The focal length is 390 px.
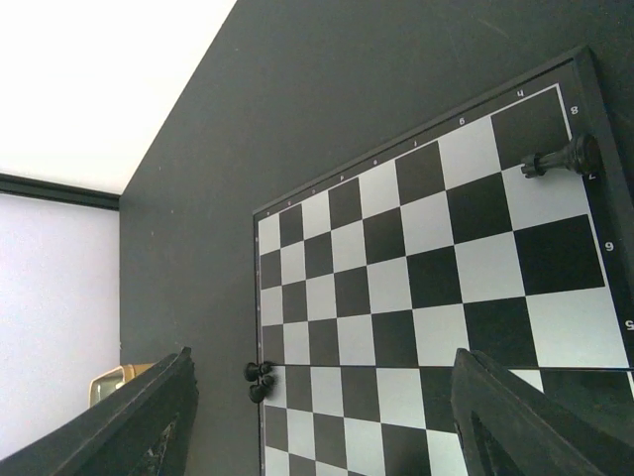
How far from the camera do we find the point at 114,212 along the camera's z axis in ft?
2.925

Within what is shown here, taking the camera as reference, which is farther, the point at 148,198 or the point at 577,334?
the point at 148,198

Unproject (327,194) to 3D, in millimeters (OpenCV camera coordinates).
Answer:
(11, -33, 293)

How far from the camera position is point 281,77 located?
392 mm

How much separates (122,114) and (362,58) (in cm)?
54.3

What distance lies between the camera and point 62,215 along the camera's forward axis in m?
0.818

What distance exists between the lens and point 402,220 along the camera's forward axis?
0.777ft

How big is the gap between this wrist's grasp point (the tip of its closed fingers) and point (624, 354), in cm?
13.1

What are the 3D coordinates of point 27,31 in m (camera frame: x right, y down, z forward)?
(-0.387, -0.281, 0.519)

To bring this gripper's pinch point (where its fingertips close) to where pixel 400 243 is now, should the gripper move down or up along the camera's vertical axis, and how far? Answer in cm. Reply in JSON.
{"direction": "up", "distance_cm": 3.1}

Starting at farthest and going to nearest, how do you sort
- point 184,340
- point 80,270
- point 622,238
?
point 80,270
point 184,340
point 622,238

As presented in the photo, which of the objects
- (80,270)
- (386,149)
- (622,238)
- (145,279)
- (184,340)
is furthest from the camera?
(80,270)

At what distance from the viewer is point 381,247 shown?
0.247 meters

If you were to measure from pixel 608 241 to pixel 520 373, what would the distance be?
0.069 m

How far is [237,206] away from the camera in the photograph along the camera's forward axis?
430 mm

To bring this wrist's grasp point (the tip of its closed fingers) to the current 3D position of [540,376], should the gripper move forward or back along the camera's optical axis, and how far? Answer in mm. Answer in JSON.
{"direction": "forward", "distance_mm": 74}

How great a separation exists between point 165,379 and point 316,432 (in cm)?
22.3

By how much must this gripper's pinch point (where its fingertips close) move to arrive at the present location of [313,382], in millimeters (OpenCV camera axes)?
(-2, 70, 184)

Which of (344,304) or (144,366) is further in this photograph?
(144,366)

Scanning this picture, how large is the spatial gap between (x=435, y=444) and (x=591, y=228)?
0.131m

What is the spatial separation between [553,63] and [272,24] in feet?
1.062

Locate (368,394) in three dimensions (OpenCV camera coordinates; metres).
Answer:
(0.034, 0.096, 0.240)

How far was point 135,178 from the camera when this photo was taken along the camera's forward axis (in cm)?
77.0

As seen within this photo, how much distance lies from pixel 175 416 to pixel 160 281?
1.774 feet

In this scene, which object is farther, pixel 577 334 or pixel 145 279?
pixel 145 279

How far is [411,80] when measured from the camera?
265 millimetres

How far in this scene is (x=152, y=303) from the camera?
0.603 meters
